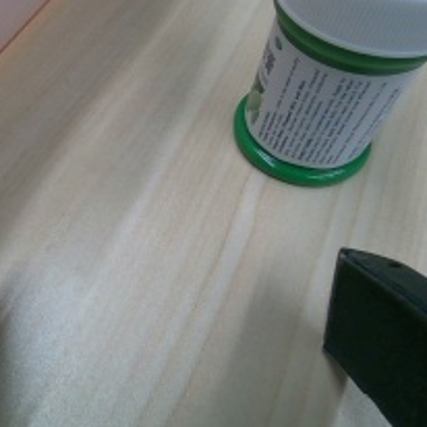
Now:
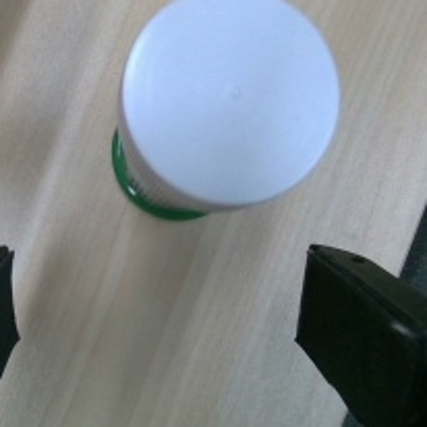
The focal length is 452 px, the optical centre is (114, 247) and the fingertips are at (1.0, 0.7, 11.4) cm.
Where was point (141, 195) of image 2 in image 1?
[268, 158]
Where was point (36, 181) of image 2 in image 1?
[156, 147]
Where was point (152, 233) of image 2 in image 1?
[280, 198]
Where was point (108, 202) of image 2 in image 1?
[231, 167]
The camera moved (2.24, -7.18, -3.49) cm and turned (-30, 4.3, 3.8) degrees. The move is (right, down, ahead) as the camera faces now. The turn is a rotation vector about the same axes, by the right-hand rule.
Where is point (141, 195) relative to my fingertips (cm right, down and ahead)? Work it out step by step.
Same point in image 1: (268, 158)
Lens distortion: small
Corrected for the turn = (268, 158) rotated by (30, -4.3, -3.8) degrees = (254, -154)
Shift in y = -154 - 195 = -349 px
Pixels from centre = -154 - 247 = -401 px
Depth = (focal length · move down - pixels from centre · move ahead) / shift = (452 · (-7.18) - (-401) · (-3.49)) / (-349) = (-3245.36 - 1399.49) / (-349) = -4644.85 / (-349) = 13.3 cm
Right of the camera = (x - centre x) · depth / focal length = (141 - 114) · 13.3 / 452 = 0.8 cm
Down from the camera = (y - centre y) · depth / focal length = (195 - 247) · 13.3 / 452 = -1.5 cm
From the fingertips = (right, down, depth) - fingertips = (0.8, -1.5, 13.3) - (1.0, 0.7, 11.4) = (-0.2, -2.2, 1.9) cm
Would the fingertips close on that exact spot? no
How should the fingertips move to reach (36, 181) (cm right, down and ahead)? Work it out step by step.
Same point in image 1: (156, 147)
Lens distortion: small
Corrected for the turn = (156, 147) rotated by (30, -4.3, -3.8) degrees = (111, -168)
Shift in y = -168 - 181 = -349 px
Pixels from centre = -168 - 247 = -415 px
Depth = (focal length · move down - pixels from centre · move ahead) / shift = (452 · (-7.18) - (-415) · (-3.49)) / (-349) = (-3245.36 - 1448.35) / (-349) = -4693.71 / (-349) = 13.4 cm
Right of the camera = (x - centre x) · depth / focal length = (36 - 114) · 13.4 / 452 = -2.3 cm
Down from the camera = (y - centre y) · depth / focal length = (181 - 247) · 13.4 / 452 = -2.0 cm
From the fingertips = (right, down, depth) - fingertips = (-2.3, -2.0, 13.4) - (1.0, 0.7, 11.4) = (-3.3, -2.7, 2.0) cm
Would the fingertips close on that exact spot? no
